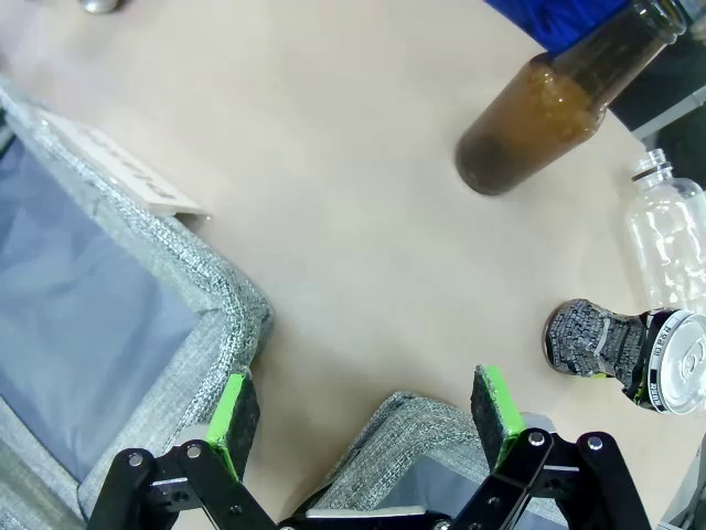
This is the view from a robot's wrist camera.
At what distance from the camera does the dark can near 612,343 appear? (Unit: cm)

Estimated at 20.6 cm.

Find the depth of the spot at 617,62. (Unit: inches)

5.4 in from the camera.

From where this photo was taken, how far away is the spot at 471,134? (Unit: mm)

It's about 255 mm away.

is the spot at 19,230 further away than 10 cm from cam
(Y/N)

Y.

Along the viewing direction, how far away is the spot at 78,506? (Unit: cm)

Estimated at 19.2 cm.

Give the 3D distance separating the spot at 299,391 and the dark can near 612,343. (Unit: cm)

About 19.9 cm apart.

